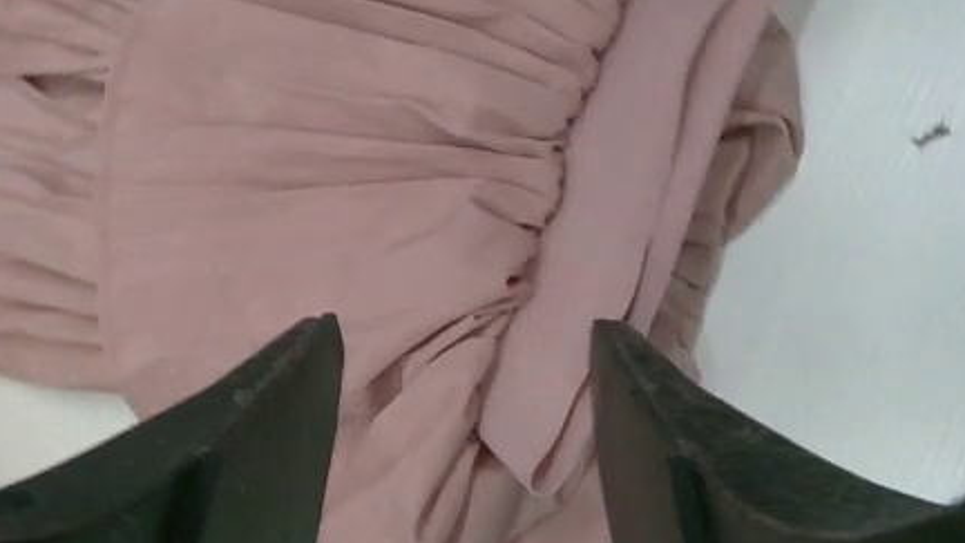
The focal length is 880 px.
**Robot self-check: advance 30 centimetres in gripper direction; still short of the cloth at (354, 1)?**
nope

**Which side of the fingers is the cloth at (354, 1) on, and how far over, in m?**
left: 0.045 metres

